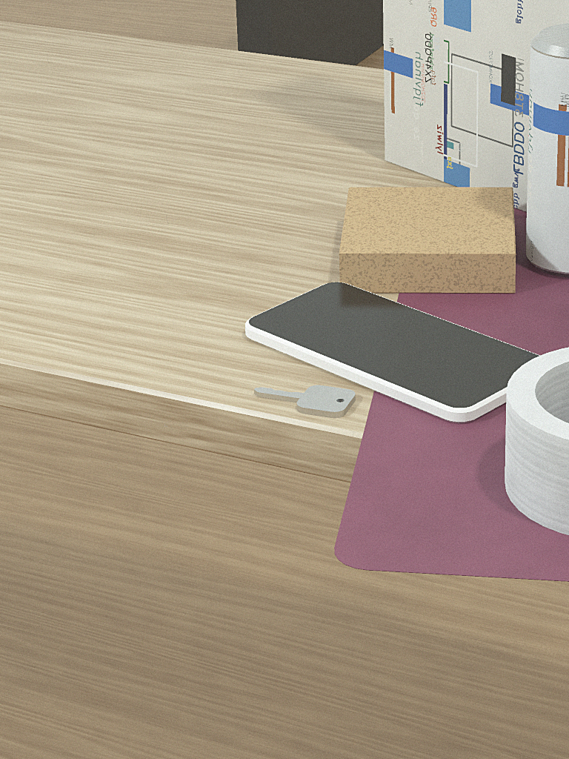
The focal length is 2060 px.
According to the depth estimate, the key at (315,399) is 41 in from the camera.
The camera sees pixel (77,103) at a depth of 57 in.
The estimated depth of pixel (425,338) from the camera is 42 in.
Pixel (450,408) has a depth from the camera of 40 in.
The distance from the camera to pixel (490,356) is 41 in.
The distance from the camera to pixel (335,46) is 132 in.
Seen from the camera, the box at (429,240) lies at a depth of 45 in.
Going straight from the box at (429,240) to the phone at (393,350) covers 4 in.
